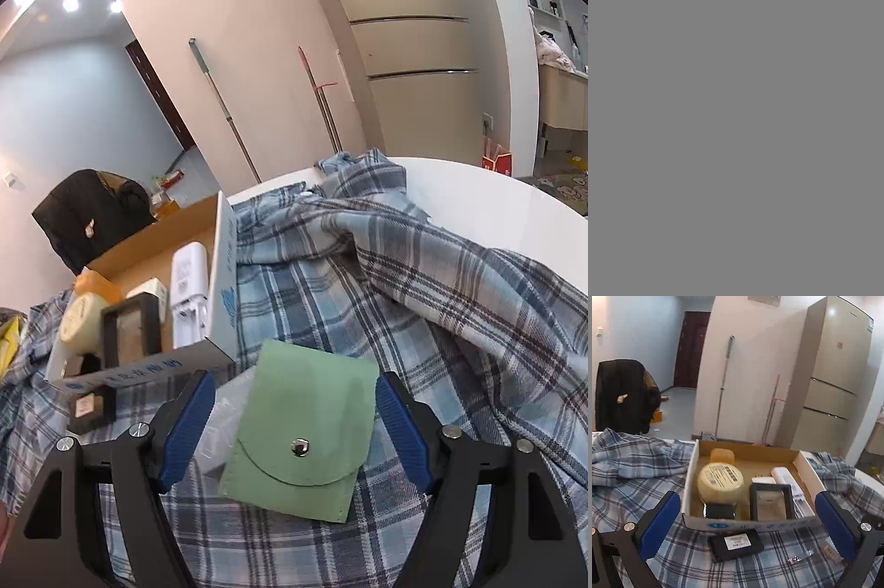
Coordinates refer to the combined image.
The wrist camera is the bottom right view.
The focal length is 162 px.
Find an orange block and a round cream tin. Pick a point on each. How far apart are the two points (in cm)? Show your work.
Orange block: at (722, 455), depth ≈ 27.0 cm
Round cream tin: at (720, 482), depth ≈ 22.7 cm
Offset in the image plane ≈ 3.7 cm
Depth offset = 27.0 − 22.7 = 4.3 cm
Total distance = √(offset in the image plane² + depth offset²) = √(3.7² + 4.3²) = 5.7 cm
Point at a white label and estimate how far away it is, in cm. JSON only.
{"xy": [734, 541], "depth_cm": 17.9}
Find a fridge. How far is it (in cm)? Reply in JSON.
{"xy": [835, 378], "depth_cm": 109.4}
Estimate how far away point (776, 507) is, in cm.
26.7
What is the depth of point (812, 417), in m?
1.267
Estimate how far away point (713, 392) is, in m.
1.574
